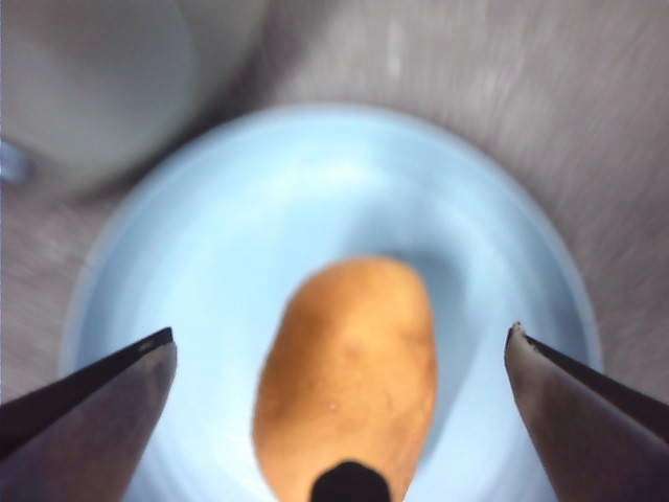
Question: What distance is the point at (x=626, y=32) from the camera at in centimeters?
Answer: roughly 20.7cm

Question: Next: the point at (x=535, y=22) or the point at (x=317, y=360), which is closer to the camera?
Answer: the point at (x=317, y=360)

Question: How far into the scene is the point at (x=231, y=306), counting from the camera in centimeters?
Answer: roughly 20.7cm

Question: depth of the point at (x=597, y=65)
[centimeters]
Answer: roughly 20.7cm

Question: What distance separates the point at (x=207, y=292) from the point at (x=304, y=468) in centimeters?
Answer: roughly 9.7cm

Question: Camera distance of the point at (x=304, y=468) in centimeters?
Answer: roughly 13.9cm

